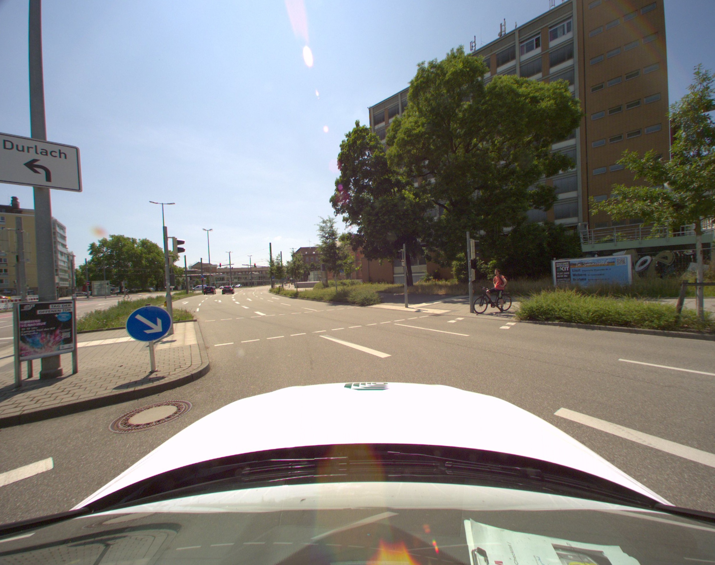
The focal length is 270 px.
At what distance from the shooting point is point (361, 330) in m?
8.50

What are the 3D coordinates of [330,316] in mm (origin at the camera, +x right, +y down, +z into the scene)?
(-1520, 1650, 12605)

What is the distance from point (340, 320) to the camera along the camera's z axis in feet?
36.5

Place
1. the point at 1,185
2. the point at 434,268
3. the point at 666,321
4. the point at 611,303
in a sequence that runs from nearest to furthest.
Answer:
the point at 1,185, the point at 666,321, the point at 611,303, the point at 434,268

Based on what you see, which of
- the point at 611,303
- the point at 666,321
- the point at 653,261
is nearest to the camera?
the point at 666,321

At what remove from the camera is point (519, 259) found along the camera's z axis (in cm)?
2449

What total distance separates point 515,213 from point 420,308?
10.5 metres

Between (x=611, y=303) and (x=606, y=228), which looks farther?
(x=606, y=228)

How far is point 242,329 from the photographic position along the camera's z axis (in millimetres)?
9471

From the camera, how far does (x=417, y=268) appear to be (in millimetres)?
39033

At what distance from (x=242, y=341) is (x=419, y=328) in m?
5.32

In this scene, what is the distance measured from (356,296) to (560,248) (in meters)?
18.4

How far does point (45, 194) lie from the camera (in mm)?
4419

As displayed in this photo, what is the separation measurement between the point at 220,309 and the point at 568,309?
18497 mm

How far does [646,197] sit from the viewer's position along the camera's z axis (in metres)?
7.44

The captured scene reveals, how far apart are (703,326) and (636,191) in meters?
3.95

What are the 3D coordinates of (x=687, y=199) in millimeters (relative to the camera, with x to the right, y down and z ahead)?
(7650, -1898, 6291)

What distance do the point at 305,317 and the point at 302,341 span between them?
5.48m

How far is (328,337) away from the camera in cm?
763

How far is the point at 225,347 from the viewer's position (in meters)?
6.57

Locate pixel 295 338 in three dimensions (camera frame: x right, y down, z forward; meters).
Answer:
(-1.90, 1.62, 7.62)

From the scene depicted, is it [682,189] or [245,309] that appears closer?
[682,189]

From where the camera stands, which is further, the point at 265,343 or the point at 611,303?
the point at 611,303
